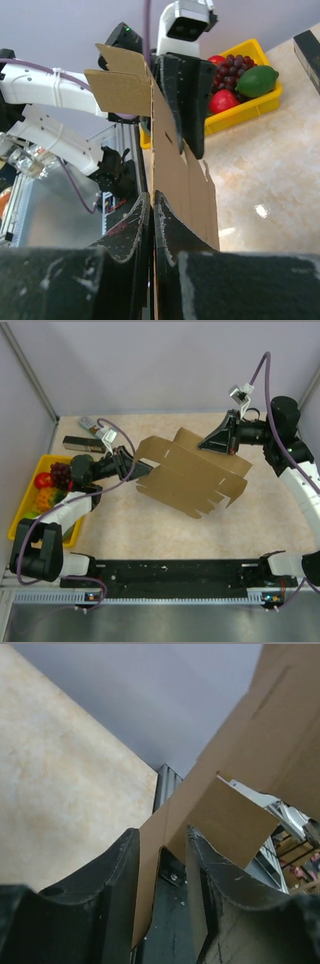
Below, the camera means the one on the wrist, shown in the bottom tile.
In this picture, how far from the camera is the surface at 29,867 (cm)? roughly 40.2 cm
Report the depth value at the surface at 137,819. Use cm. roughly 64.7 cm
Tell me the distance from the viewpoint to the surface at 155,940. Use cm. roughly 48.9 cm
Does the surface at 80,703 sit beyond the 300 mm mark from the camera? yes
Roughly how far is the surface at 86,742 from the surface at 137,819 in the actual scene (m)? roughly 0.205 m
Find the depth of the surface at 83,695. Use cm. roughly 79.0 cm
